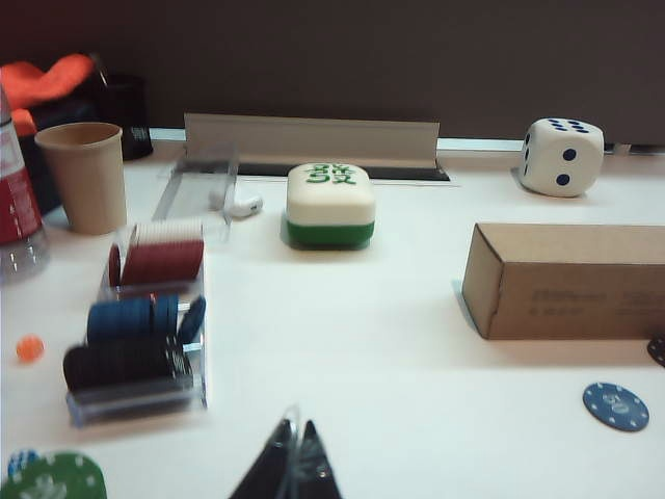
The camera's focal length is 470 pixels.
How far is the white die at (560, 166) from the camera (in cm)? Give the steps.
Actual span ≈ 10.6 cm
Endpoints: (555, 197), (569, 118)
Apparent span = sqrt((569 - 555)^2 + (197 - 118)^2) = 80 px
Depth = focal length * actual span / apparent span = 470 * 10.6 / 80 = 62.3 cm
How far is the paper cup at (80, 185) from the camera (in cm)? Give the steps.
Actual span ≈ 10.9 cm
Endpoints: (77, 123), (83, 234)
Apparent span = sqrt((83 - 77)^2 + (234 - 123)^2) = 111 px
Depth = focal length * actual span / apparent span = 470 * 10.9 / 111 = 46.2 cm
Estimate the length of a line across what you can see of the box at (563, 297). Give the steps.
Actual span ≈ 9.0 cm
Endpoints: (563, 225), (563, 339)
Apparent span = 339 - 225 = 114 px
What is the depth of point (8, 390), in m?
0.30
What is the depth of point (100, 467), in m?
0.26
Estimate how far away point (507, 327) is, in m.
0.35
